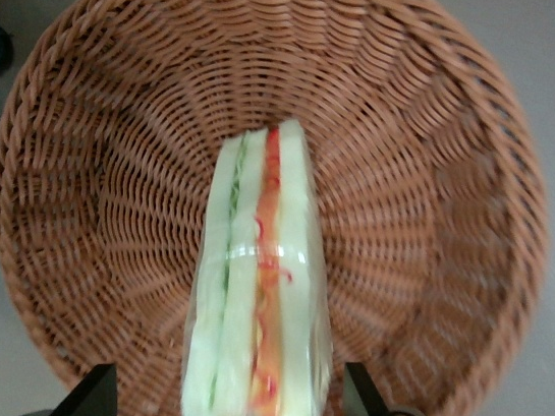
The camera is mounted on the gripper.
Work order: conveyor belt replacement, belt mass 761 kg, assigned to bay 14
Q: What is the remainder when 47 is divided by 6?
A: Five
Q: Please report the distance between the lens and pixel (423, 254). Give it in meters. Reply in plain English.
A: Pixel (423, 254) sits about 0.230 meters away.
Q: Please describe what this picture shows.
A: A plastic-wrapped sandwich on white bread, with green and reddish-orange fillings, lies in a round brown wicker basket, with dark gripper tips visible at the bottom edge.
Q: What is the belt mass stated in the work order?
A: 761 kg
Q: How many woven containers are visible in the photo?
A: One
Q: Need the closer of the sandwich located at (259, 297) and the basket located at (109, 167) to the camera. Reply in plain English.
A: I'd say the sandwich.
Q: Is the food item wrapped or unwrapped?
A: Wrapped in clear plastic
